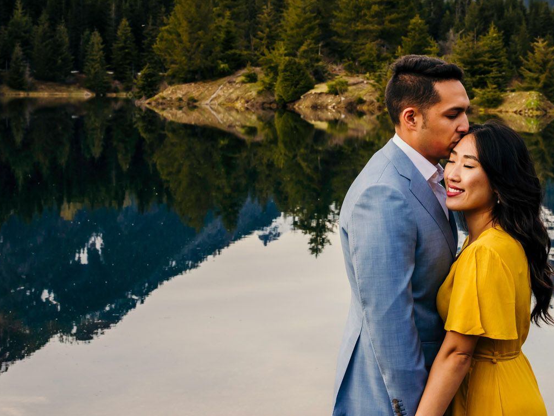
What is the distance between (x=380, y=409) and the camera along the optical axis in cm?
351

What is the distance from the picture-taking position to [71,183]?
22031 millimetres

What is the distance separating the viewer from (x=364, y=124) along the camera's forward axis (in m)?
47.2

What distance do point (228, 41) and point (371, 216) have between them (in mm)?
78231

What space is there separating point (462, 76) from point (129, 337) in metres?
6.99

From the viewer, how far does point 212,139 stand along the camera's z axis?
117 ft

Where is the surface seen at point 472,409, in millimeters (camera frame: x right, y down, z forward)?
(911, 939, 3524)

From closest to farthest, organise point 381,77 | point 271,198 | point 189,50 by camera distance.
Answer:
point 271,198 → point 381,77 → point 189,50

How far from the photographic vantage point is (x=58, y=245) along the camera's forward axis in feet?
48.9

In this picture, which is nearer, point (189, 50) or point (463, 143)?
point (463, 143)

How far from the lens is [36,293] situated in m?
11.8

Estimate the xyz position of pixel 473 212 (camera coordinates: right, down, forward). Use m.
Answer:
(0.96, 0.02, 3.64)

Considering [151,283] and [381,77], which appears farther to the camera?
[381,77]

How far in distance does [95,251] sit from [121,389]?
6663mm

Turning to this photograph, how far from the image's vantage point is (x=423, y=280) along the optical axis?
11.4 feet

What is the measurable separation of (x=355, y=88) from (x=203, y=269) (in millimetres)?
53685

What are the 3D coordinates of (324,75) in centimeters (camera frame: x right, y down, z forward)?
(447, -1237, 7064)

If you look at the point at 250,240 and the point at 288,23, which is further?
the point at 288,23

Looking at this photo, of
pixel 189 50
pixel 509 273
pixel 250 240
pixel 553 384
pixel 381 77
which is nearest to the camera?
pixel 509 273

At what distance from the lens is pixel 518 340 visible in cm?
354

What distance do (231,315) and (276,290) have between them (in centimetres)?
141

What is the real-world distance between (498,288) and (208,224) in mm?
13718

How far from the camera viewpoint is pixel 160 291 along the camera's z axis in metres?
12.0
